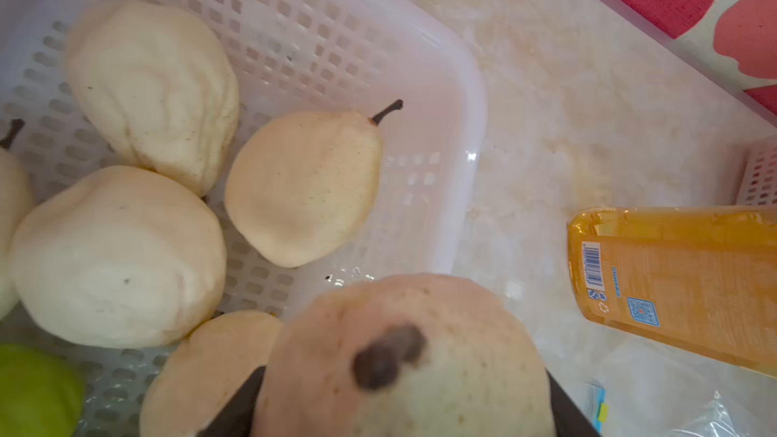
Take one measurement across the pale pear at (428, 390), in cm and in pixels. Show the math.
Actual size ≈ 6.0 cm
Edge pixels: (260, 390), (549, 390)
Size in the image = 549 - 260 = 289 px
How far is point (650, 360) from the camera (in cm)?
35.7
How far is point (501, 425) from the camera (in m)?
0.07
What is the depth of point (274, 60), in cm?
20.4
